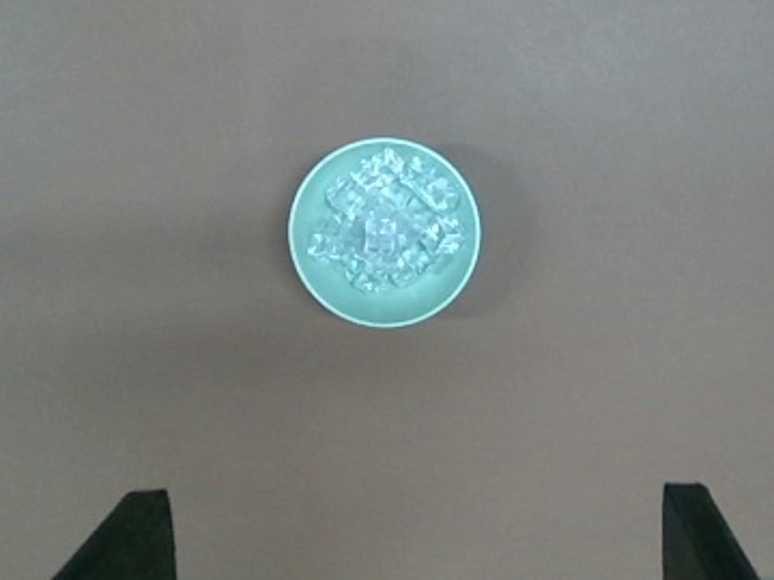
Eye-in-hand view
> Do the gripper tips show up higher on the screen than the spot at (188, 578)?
Yes.
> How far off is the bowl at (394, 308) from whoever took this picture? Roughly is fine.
It's 24 in away.
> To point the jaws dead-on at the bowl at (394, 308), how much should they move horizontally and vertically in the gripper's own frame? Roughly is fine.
It's 2 in left and 3 in down in the gripper's frame.
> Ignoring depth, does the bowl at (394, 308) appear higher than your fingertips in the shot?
Yes.
